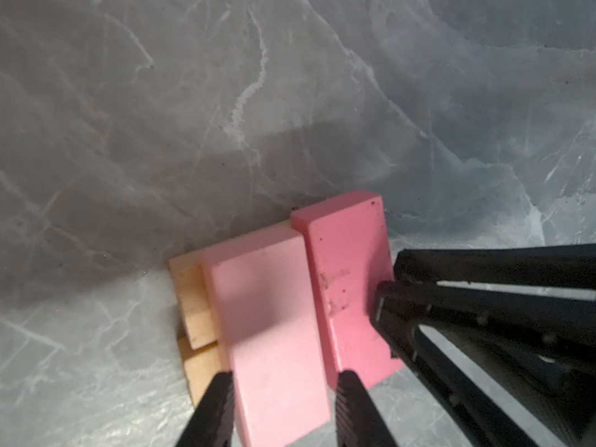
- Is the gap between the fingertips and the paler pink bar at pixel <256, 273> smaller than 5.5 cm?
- Yes
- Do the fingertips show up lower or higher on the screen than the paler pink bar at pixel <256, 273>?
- Lower
